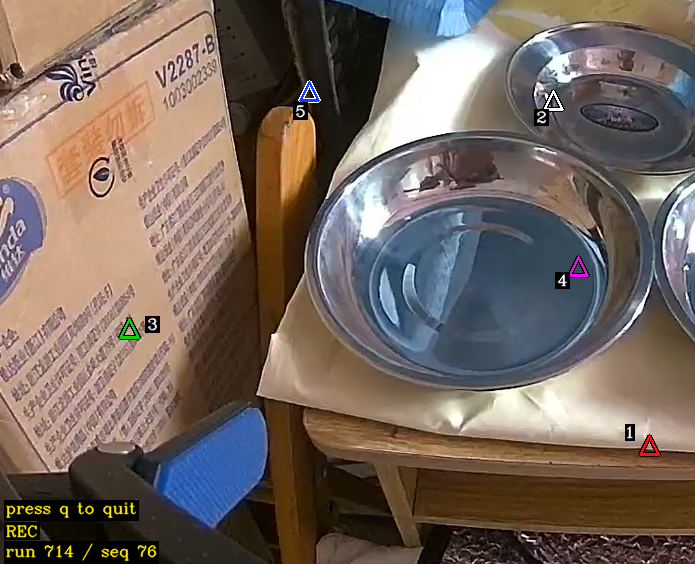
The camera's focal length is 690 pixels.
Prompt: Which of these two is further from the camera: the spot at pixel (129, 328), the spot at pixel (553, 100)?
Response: spot at pixel (553, 100)

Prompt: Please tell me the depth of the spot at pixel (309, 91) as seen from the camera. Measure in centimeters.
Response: 43.9

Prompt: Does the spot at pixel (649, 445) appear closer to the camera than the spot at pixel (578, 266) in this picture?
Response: yes

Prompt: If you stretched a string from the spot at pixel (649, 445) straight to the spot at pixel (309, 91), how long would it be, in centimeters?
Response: 29.7

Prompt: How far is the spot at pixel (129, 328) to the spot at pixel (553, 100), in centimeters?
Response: 30.4

